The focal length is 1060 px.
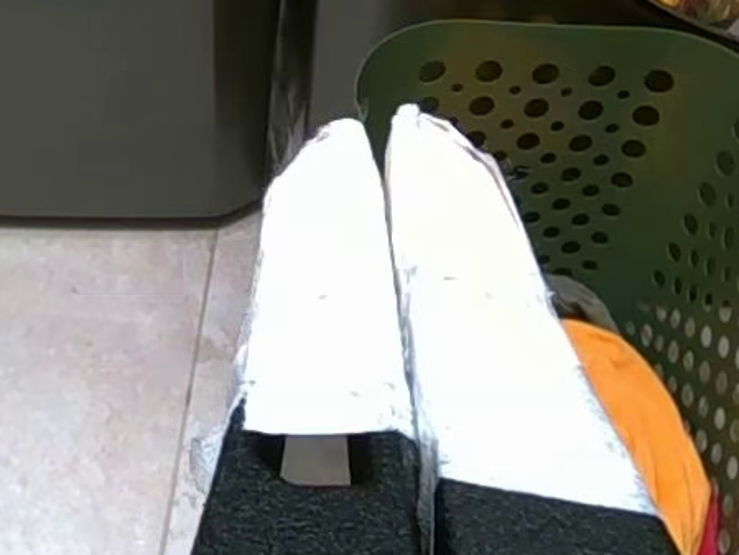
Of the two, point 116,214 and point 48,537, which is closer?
point 48,537

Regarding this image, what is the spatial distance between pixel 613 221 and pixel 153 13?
0.383 m

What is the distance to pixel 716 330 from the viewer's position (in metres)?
0.753

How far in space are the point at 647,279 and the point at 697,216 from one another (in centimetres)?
8.1

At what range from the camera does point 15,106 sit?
2.725 feet

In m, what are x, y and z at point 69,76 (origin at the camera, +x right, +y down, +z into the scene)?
(-0.233, -0.157, 0.811)

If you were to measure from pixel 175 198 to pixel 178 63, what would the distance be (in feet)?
0.500

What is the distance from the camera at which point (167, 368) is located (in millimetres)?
878

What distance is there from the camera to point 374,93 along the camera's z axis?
691 millimetres

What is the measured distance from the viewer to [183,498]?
0.814 meters

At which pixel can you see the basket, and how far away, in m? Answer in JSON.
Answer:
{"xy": [718, 254], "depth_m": 0.754}

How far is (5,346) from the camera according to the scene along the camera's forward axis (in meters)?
0.870

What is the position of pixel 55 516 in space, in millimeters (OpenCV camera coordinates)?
(-231, 174, 787)

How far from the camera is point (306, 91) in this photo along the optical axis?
0.851 metres

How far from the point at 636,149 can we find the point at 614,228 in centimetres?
7.9

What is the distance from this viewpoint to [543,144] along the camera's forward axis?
2.574ft

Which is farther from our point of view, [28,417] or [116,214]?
[116,214]
